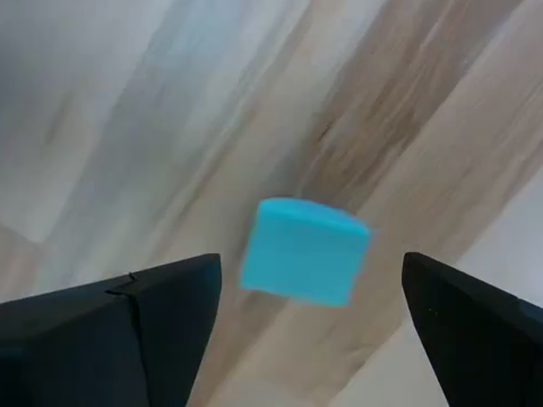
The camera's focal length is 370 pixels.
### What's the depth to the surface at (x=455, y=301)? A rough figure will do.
Looks like 8 centimeters.

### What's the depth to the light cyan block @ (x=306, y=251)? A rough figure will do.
Looks like 12 centimeters.

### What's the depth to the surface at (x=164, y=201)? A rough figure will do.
Looks like 13 centimeters.

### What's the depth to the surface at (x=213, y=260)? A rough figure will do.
Looks like 10 centimeters.

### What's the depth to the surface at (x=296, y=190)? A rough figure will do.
Looks like 13 centimeters.

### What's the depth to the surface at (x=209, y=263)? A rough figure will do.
Looks like 10 centimeters.

